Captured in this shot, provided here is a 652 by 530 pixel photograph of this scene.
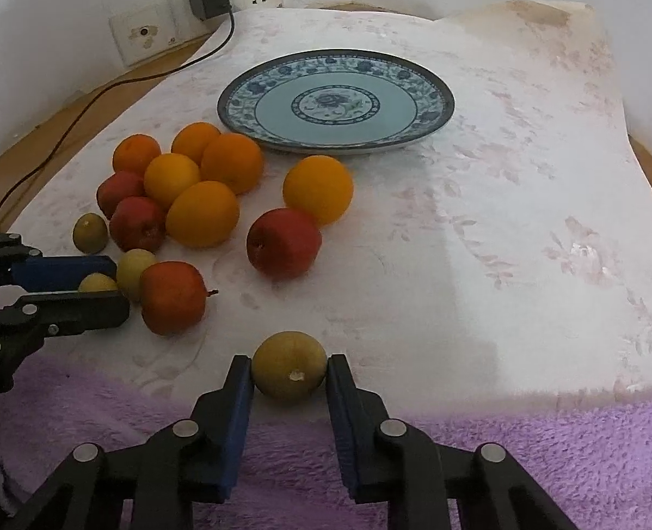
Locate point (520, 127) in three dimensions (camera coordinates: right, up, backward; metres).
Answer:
(0.163, 0.113, -0.228)

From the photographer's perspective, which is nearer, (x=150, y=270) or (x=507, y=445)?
(x=507, y=445)

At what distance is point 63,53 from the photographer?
0.953 ft

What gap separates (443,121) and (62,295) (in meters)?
0.233

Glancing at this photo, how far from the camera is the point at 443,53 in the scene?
319mm

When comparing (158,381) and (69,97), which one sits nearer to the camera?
(158,381)

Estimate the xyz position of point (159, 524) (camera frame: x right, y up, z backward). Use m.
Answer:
(-0.029, -0.048, -0.042)

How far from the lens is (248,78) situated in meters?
0.255

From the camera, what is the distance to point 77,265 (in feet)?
0.452

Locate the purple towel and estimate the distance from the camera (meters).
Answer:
(536, 458), 0.094 meters

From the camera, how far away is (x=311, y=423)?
11.6 centimetres

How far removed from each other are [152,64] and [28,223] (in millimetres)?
312

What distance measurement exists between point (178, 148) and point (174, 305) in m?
0.115

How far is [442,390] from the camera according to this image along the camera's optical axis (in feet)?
0.401

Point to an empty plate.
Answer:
(422, 126)

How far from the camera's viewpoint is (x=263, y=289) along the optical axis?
152 mm

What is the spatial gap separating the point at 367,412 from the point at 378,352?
0.046 metres

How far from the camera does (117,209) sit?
0.503ft

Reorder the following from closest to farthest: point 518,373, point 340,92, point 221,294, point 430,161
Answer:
point 518,373 → point 221,294 → point 430,161 → point 340,92
